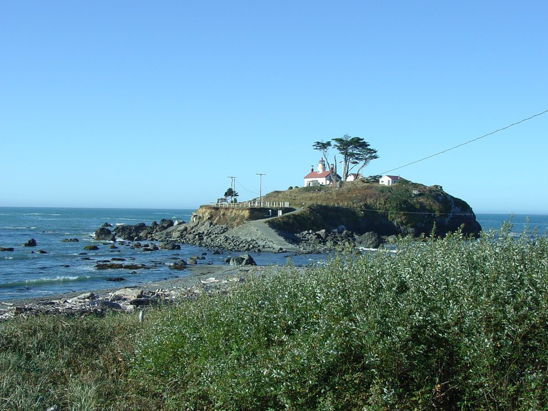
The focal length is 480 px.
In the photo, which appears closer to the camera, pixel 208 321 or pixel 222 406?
pixel 222 406

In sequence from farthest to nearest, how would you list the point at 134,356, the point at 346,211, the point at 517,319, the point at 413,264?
1. the point at 346,211
2. the point at 134,356
3. the point at 413,264
4. the point at 517,319

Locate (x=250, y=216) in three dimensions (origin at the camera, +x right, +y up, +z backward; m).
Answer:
(-2.93, -1.40, -60.70)

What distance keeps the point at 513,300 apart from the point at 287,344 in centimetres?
267

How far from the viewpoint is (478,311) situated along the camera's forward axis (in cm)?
530

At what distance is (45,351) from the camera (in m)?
9.29

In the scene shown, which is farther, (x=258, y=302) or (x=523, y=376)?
(x=258, y=302)

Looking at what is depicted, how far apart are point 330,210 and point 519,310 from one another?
5900cm

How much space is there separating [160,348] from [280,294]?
6.67 ft

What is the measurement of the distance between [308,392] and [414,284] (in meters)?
1.84

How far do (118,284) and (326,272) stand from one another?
80.4 feet

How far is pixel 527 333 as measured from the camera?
5.32m

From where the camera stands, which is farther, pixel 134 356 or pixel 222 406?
pixel 134 356

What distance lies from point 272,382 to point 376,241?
47.2 m

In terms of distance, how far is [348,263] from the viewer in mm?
6822

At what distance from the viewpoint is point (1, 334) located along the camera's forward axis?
9.58m

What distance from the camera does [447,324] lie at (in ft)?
18.5

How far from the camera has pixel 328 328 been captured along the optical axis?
5.84m

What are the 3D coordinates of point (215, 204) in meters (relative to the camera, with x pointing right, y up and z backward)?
(-8.57, 0.20, -70.64)

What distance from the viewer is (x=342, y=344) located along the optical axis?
5655 millimetres

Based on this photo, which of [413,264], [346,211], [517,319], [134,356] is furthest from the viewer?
[346,211]

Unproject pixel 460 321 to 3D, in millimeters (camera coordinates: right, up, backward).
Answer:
(2122, -1317, -5495)

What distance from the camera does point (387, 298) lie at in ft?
18.9
